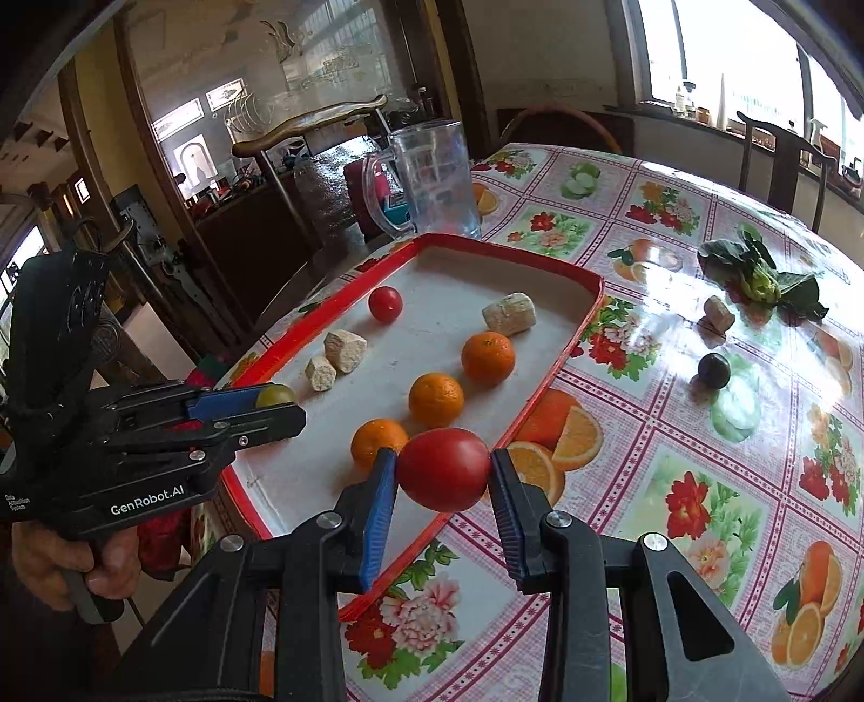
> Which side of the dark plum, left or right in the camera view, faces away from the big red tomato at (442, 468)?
Right
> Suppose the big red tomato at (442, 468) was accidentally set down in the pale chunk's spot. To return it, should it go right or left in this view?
Left
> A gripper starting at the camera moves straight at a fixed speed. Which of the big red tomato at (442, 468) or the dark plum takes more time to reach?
The dark plum
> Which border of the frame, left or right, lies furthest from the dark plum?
Left
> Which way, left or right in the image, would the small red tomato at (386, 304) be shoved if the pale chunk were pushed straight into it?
Left
